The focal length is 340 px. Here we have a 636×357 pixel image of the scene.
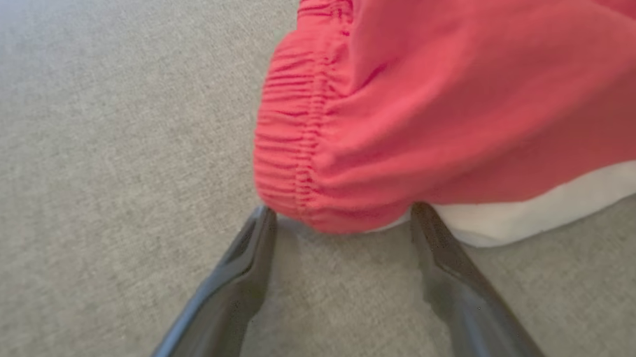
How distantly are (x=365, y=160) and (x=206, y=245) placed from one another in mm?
52

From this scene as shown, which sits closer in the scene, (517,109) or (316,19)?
(517,109)

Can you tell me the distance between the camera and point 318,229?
0.095 metres

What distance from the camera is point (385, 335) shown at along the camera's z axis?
87 millimetres

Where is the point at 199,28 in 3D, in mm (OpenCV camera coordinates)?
(-55, -70, 164)

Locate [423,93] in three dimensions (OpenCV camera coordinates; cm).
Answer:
(2.3, -1.9, 7.4)

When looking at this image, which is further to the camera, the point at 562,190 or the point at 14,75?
the point at 14,75

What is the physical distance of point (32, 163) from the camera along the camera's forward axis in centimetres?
11.8

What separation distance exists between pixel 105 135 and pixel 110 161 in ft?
0.043

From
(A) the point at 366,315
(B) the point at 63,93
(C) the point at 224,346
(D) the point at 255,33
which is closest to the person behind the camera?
(C) the point at 224,346

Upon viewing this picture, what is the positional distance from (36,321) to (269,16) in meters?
0.149

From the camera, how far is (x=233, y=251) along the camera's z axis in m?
0.085

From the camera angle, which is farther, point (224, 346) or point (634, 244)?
point (634, 244)

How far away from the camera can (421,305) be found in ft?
0.297

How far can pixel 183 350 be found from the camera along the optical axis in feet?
0.204

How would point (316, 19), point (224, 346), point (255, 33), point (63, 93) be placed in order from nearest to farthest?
point (224, 346), point (316, 19), point (63, 93), point (255, 33)

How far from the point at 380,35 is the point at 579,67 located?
0.151 ft

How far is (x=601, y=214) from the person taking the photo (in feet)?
0.350

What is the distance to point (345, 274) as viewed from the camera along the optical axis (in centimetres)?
9.5

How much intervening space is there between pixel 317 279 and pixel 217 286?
0.029 meters

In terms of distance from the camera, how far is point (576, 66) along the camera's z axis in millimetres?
73

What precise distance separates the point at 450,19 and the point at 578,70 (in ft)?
0.107

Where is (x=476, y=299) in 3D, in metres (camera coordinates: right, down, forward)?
(0.033, 0.026, 0.069)
